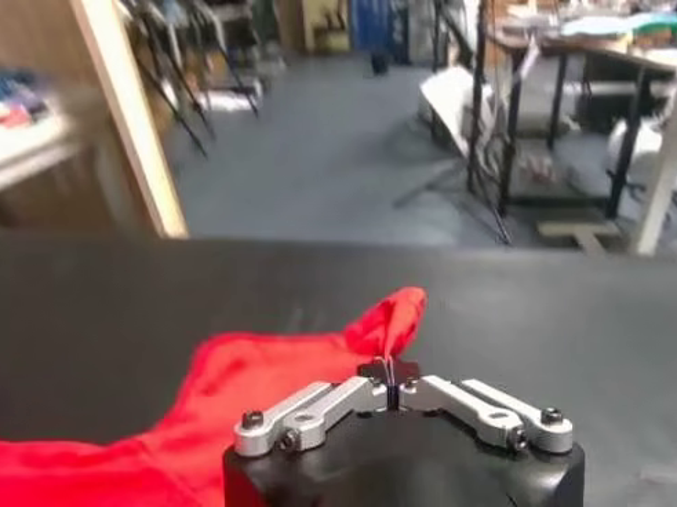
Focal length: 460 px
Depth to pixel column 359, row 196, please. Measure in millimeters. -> approximately 2444 millimeters
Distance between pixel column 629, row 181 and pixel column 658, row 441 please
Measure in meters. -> approximately 2.379 meters
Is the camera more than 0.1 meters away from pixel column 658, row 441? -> yep
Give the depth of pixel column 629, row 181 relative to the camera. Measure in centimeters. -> approximately 215.6 centimeters
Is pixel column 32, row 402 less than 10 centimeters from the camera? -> nope
